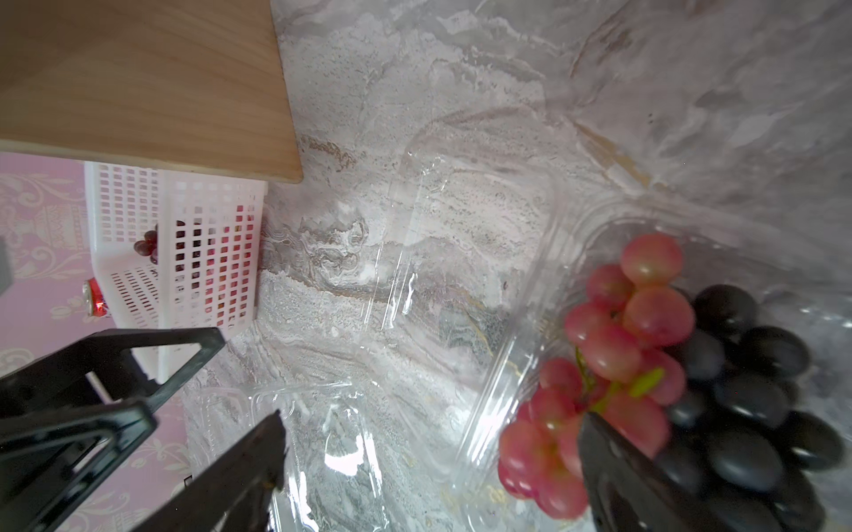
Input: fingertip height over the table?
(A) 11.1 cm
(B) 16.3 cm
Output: (A) 11.1 cm
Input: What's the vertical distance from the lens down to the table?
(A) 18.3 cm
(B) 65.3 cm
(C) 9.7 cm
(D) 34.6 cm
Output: (A) 18.3 cm
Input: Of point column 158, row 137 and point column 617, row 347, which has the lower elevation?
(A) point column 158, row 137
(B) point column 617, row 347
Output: (B) point column 617, row 347
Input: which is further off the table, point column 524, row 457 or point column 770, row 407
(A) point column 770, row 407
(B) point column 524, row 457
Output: (B) point column 524, row 457
